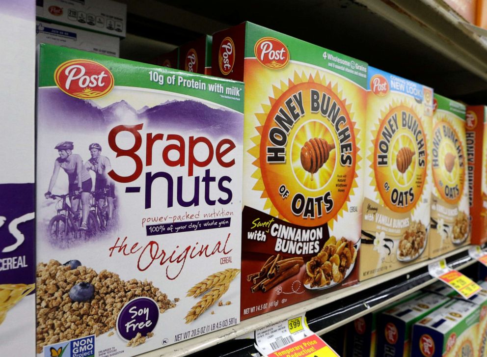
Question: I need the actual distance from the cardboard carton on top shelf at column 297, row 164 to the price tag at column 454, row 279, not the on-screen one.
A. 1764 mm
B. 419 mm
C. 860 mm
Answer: B.

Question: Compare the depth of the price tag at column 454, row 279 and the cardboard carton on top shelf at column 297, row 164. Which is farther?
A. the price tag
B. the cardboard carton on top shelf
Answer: A.

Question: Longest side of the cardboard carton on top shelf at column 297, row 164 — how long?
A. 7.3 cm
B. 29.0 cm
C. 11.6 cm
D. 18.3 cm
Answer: B.

